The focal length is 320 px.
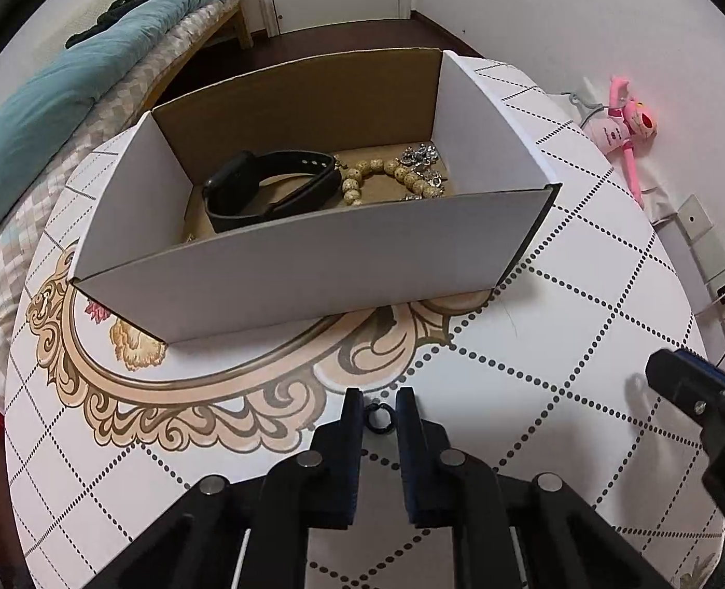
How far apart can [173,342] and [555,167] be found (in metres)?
0.264

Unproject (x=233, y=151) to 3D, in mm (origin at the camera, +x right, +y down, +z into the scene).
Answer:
(-81, -90, 174)

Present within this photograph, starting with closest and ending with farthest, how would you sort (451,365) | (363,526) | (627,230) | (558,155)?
(363,526) → (451,365) → (627,230) → (558,155)

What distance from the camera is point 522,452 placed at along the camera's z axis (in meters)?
0.110

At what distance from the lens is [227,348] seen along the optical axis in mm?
140

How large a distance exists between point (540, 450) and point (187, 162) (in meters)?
0.251

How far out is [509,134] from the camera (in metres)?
0.099

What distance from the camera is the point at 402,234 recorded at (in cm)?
9.5

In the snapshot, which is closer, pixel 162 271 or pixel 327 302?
pixel 162 271

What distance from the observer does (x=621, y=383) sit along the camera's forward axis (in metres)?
0.117

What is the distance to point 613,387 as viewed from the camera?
0.117m

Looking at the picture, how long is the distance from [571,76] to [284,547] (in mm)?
1051

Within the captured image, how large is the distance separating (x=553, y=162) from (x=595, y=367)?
14.9 cm

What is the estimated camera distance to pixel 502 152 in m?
0.108

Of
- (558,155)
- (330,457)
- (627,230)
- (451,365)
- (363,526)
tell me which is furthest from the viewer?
(558,155)

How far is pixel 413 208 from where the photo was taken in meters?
0.084

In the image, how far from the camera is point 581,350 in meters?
0.127

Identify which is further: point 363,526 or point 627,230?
point 627,230

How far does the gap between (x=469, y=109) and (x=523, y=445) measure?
0.154 meters

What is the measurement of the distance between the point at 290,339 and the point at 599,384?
0.151 m

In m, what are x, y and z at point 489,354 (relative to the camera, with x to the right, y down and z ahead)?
(0.056, 0.026, 0.131)

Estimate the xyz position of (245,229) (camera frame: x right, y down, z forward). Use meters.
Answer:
(-0.032, -0.018, 0.082)

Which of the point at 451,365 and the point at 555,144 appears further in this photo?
the point at 555,144
